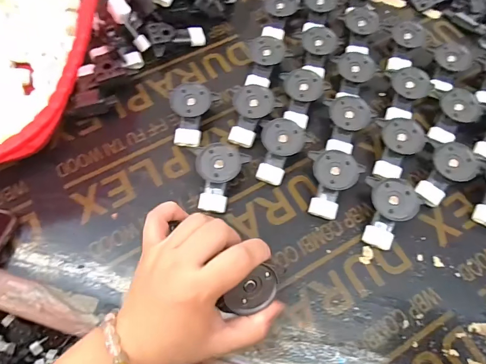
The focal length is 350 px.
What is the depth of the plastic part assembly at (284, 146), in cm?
37.6
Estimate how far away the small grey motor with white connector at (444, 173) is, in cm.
37.0
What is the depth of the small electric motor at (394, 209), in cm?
35.1
